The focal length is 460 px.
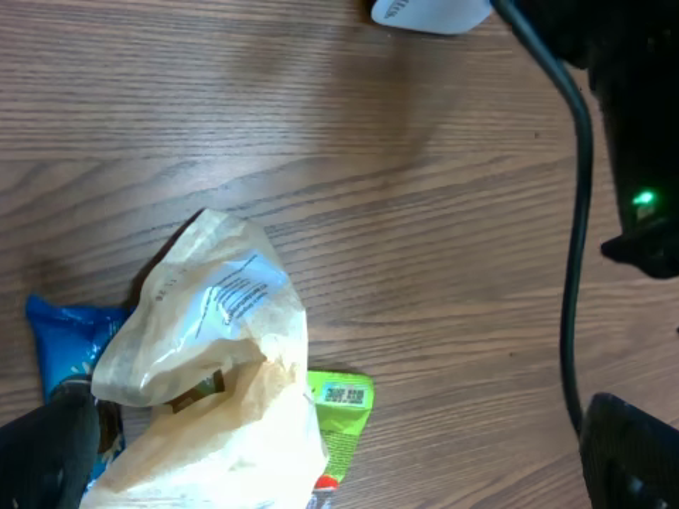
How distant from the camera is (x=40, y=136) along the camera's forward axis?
262 millimetres

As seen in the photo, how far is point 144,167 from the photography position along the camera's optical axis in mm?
284

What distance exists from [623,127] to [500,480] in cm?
35.2

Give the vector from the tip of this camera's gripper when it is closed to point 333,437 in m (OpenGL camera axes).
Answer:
(-0.002, -0.096, -0.231)

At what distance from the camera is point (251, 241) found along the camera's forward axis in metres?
0.303

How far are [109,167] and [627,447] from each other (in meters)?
0.288

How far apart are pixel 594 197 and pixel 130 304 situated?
404 mm

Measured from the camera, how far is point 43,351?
0.854 ft

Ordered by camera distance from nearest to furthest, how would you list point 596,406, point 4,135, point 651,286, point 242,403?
point 596,406 → point 242,403 → point 4,135 → point 651,286

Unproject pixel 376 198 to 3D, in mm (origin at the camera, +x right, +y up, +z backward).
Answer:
(28, 42, -346)

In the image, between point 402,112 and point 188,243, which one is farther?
point 402,112

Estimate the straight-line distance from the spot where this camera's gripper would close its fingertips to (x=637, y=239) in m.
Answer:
0.134

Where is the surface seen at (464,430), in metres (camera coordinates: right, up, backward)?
(0.107, -0.150, -0.392)

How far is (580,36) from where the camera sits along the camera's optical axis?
20.5 centimetres

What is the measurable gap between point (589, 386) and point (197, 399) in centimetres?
37.6

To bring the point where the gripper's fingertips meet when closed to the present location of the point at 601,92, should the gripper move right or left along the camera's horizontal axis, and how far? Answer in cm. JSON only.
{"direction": "right", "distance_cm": 10.2}

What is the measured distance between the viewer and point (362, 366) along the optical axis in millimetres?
351

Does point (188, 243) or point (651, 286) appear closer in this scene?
point (188, 243)

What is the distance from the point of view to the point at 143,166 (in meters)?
0.284

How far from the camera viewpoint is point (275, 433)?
0.783 feet

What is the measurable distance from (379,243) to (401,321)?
64 millimetres

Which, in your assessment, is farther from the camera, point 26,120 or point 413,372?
point 413,372

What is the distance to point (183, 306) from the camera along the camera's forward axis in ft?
0.785

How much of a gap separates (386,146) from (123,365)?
0.756 ft

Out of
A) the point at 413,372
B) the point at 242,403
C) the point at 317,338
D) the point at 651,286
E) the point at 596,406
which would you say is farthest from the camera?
the point at 651,286

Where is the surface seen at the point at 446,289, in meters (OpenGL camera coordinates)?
(0.086, -0.028, -0.374)

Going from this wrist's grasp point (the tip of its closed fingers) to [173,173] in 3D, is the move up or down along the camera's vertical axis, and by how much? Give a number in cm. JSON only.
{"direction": "up", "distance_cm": 8.6}
